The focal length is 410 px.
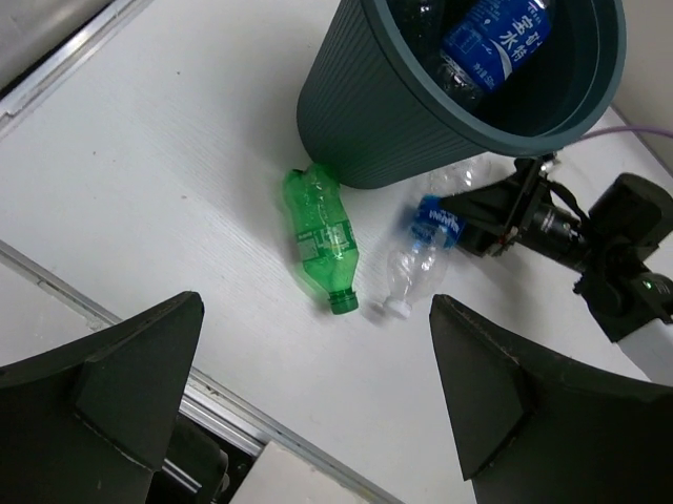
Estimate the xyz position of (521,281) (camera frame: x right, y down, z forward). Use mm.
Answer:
(271, 36, 579)

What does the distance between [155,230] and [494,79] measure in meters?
0.345

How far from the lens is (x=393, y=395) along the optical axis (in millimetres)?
493

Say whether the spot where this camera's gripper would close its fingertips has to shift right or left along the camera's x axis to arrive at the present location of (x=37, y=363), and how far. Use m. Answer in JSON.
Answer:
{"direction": "left", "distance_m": 0.054}

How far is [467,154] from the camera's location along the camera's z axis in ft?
1.056

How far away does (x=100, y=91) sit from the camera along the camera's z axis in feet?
1.348

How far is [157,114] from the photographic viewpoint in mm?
428

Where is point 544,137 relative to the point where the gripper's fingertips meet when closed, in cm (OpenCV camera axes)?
(15.4, -9.9, 13.4)

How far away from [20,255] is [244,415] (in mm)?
262

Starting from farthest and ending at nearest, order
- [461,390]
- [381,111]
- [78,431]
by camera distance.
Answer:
[381,111] > [461,390] > [78,431]

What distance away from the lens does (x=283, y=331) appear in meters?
0.453

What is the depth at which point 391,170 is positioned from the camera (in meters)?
0.404

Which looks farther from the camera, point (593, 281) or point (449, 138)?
point (593, 281)

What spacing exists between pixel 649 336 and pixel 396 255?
0.265 meters

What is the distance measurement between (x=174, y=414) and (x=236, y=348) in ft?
1.033

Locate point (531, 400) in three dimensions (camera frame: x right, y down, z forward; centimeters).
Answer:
(3.6, 2.6, 7.3)

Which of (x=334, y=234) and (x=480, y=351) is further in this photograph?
(x=334, y=234)

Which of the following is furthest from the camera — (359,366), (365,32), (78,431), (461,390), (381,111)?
(359,366)

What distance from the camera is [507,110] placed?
0.388 metres

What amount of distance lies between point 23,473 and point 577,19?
44.6 centimetres

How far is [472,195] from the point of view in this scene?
0.453 m

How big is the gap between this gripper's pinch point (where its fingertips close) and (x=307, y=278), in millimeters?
320

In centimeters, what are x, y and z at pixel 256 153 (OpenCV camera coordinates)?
(-8.1, -11.4, 46.1)

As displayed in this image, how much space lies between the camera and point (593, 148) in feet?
2.173

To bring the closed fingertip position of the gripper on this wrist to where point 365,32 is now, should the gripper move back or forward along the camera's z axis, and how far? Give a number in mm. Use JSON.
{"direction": "forward", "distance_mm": 129}

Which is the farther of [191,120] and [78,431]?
[191,120]

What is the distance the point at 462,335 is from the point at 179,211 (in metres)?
0.374
